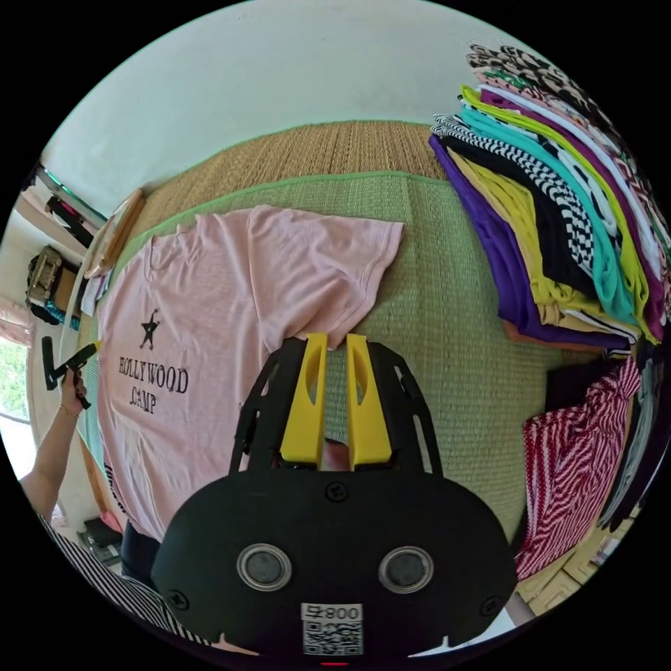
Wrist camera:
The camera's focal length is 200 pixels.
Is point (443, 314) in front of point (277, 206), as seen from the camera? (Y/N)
Y.
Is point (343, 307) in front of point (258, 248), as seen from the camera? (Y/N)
Y.
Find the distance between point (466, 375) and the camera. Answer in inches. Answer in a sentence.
The distance between the lens and point (466, 375) is 7.7 inches.
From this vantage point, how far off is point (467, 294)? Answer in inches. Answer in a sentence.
The depth of point (467, 294) is 8.3 inches.
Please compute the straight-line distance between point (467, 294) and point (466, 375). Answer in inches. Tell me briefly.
Straight-line distance, point (467, 294) to point (466, 375): 3.9 inches.
